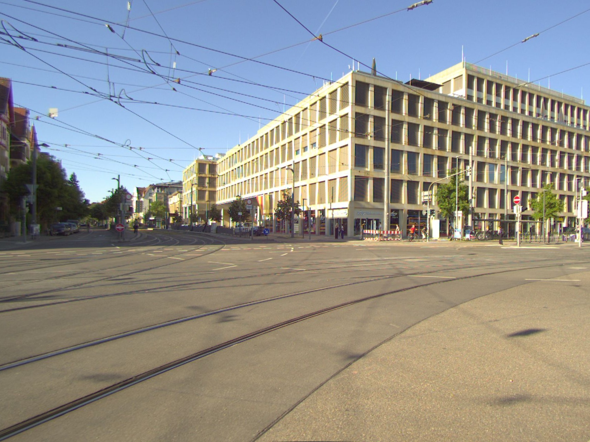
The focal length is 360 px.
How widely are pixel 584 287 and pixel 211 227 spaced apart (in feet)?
155

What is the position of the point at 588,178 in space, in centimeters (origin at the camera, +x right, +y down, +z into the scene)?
(5623, -792, 6630)

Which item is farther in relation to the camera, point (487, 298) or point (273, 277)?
point (273, 277)

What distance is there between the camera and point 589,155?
6634cm

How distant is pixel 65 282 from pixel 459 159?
52.7 metres

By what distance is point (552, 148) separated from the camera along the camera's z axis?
203 feet

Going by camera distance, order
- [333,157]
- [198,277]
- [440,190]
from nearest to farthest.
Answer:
[198,277], [440,190], [333,157]

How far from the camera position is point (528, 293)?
760cm

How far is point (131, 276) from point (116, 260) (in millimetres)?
4509

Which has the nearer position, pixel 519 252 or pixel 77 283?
pixel 77 283

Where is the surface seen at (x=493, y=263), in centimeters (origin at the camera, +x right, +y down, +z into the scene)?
(753, 155, 1330)

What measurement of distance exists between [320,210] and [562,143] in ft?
157

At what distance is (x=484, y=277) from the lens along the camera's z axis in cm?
967

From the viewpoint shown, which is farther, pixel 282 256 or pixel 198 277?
pixel 282 256

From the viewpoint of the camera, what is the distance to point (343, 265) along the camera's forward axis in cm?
1239

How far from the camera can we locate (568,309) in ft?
20.3

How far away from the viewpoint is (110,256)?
1443 centimetres

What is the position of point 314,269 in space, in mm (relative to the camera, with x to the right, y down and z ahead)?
(631, 1436, 11299)

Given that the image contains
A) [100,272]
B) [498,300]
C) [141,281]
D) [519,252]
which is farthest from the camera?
[519,252]

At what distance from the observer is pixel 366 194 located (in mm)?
44603

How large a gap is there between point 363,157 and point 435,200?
12958 millimetres

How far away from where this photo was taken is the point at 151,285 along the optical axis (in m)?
8.23

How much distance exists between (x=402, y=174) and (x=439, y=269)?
3734cm
